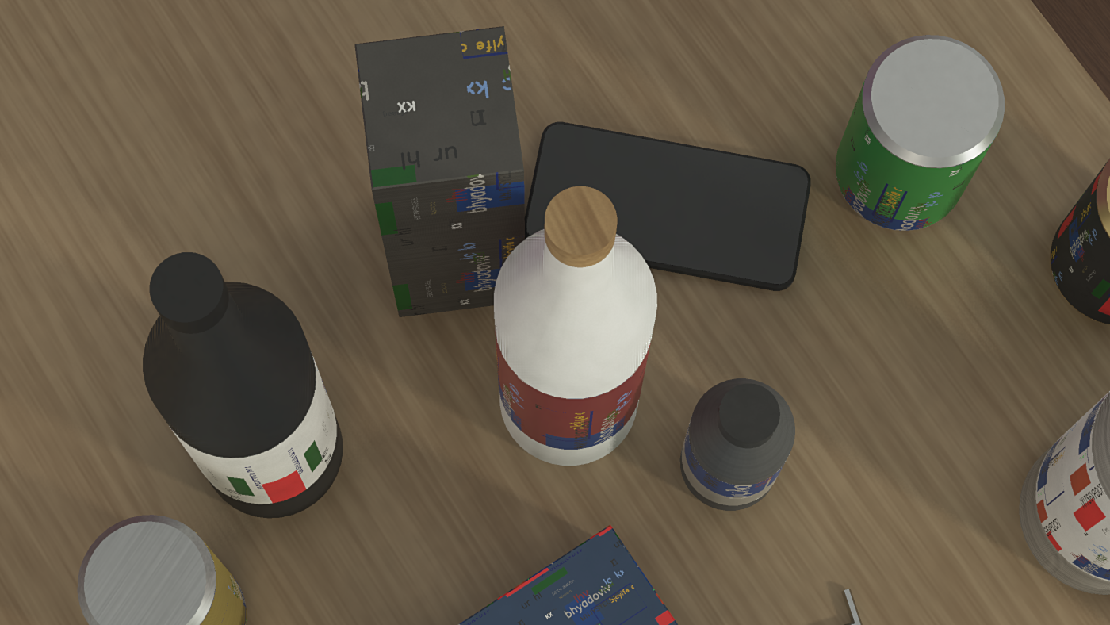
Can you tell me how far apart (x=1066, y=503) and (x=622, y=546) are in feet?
0.732

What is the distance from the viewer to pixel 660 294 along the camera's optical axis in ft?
3.861

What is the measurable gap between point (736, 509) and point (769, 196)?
17.8 cm

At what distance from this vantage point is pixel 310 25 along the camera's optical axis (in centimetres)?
122.0

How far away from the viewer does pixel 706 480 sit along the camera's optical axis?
3.589ft

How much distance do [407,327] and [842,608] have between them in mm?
282

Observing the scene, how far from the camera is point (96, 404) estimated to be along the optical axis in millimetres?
1156

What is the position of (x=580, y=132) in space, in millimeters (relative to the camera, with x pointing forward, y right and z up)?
(1195, 15, 102)

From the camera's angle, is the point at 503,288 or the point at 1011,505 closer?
the point at 503,288

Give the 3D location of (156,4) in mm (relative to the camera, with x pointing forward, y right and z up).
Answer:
(1223, -230, 178)

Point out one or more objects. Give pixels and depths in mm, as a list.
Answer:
- box (443, 164): 973 mm
- bottle (573, 332): 944 mm

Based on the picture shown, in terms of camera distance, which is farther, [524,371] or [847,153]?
[847,153]

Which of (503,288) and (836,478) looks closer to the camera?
(503,288)

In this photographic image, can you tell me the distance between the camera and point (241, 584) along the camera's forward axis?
1.129 m

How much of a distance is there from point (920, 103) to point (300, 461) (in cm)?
36.7

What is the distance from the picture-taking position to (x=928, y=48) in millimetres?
1101

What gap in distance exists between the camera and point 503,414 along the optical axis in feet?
3.753

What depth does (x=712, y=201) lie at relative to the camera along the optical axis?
118.4 centimetres
